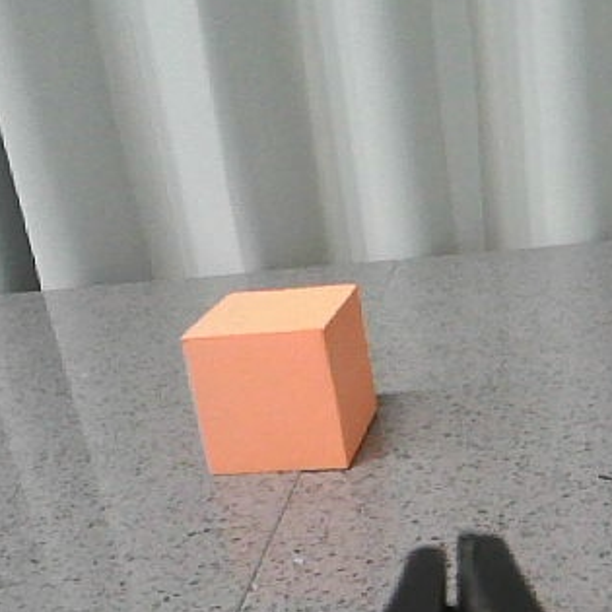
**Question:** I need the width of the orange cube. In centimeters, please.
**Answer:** It measures about 8.0 centimetres.

